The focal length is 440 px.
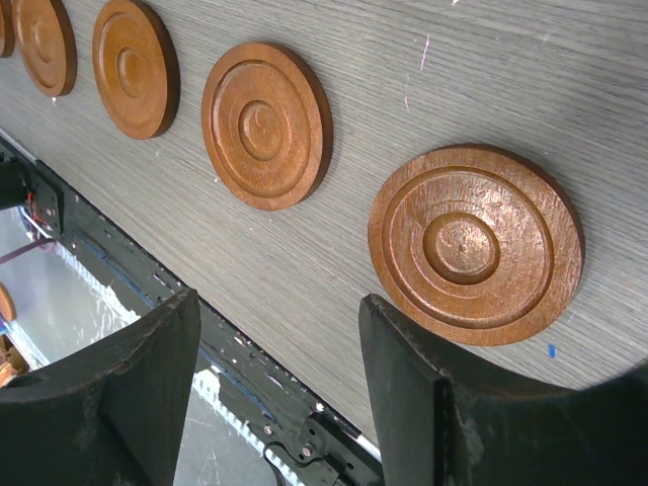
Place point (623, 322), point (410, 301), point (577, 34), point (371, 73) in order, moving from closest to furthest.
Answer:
1. point (577, 34)
2. point (623, 322)
3. point (371, 73)
4. point (410, 301)

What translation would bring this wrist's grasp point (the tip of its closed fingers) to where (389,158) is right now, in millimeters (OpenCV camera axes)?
(52, -68, 105)

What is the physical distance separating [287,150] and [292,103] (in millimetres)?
30

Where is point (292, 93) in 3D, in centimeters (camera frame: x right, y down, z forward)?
(-2.0, -9.1, 26.6)

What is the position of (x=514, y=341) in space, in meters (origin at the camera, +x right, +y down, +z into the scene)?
(0.098, 0.051, 0.235)

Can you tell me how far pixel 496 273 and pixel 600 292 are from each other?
0.045 m

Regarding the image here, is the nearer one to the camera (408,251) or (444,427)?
(444,427)

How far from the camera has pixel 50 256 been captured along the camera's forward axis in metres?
0.623

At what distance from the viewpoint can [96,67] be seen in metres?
0.373

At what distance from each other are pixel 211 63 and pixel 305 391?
0.884 ft

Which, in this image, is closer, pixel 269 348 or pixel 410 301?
pixel 410 301

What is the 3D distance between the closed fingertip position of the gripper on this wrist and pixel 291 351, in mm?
228

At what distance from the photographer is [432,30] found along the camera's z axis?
0.714ft

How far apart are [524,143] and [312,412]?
27.0 centimetres

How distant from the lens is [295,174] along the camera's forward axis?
286 mm

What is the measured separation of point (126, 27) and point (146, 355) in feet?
1.101

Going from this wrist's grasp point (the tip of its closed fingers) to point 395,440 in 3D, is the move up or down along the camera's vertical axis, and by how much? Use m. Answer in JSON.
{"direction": "down", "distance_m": 0.026}

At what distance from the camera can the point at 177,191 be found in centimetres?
38.4

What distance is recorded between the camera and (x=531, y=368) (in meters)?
0.246

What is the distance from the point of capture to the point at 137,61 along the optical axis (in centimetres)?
34.5

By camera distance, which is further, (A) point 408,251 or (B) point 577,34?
(A) point 408,251

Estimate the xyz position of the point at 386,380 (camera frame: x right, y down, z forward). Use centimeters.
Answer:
(1.5, 3.4, 11.1)

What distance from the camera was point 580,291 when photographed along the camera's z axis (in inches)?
8.61

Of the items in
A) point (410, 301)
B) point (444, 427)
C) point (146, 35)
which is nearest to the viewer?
point (444, 427)

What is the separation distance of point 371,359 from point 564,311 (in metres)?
0.142

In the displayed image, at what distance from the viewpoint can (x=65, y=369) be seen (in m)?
0.078

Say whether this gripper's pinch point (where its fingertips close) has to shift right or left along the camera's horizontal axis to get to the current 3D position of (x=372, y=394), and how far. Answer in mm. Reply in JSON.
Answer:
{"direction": "right", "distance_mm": 30}
